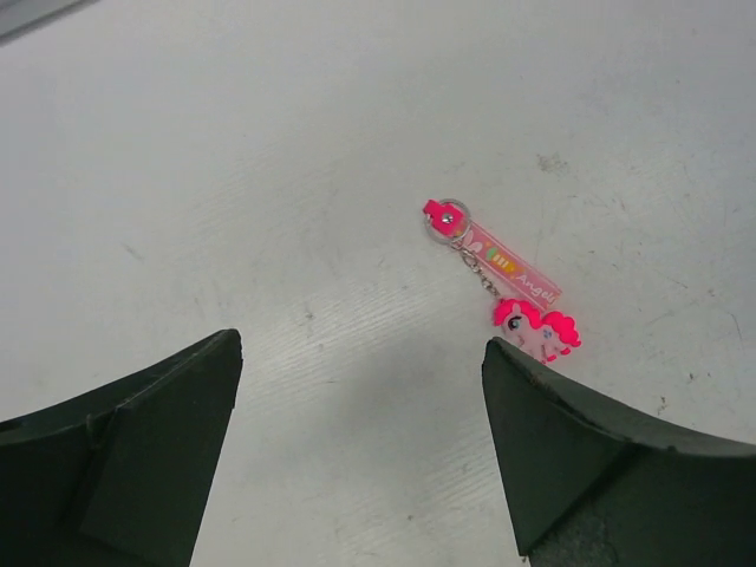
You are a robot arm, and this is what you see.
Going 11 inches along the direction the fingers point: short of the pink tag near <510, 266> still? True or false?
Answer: false
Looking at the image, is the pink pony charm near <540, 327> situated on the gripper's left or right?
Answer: right
